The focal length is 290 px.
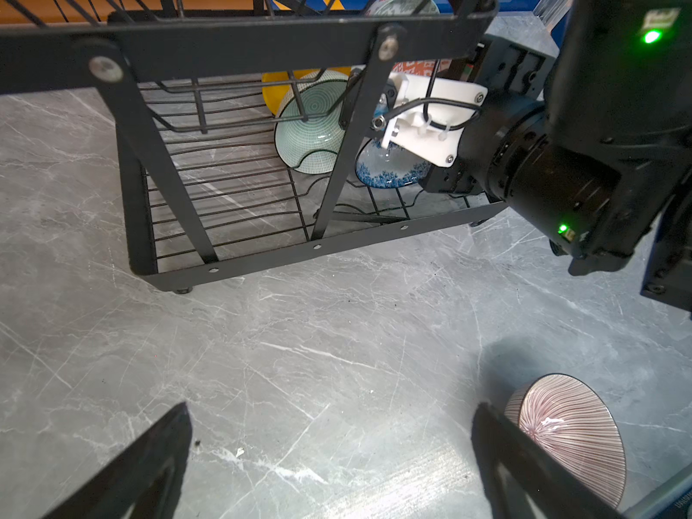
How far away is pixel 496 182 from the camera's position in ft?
0.640

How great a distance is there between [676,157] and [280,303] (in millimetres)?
293

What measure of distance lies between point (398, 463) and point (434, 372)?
94mm

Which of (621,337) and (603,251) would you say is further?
(621,337)

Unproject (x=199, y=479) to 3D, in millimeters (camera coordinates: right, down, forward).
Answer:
(-130, 181, 254)

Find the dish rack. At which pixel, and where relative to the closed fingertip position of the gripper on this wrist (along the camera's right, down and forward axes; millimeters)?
(315,247), offset (-26, -60, 188)

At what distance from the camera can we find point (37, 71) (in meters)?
0.080

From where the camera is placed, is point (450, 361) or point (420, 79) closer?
point (420, 79)

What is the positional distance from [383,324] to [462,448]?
144 millimetres

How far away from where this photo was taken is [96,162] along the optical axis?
12.13 inches

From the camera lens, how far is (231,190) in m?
0.335

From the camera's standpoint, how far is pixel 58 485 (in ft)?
0.754

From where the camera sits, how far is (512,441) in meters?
0.080

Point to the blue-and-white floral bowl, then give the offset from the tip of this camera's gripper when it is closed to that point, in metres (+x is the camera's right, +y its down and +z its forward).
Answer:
(388, 175), offset (0.054, -0.142, 0.250)

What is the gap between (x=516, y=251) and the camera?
1.346ft

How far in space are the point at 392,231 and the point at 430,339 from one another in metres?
0.128

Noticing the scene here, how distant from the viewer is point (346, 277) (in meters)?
0.340

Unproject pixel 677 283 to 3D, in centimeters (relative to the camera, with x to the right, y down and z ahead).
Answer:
(15.3, 1.0, 14.2)

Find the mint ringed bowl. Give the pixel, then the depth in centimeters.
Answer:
(311, 130), 34.5 centimeters

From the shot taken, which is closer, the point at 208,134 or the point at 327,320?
the point at 327,320
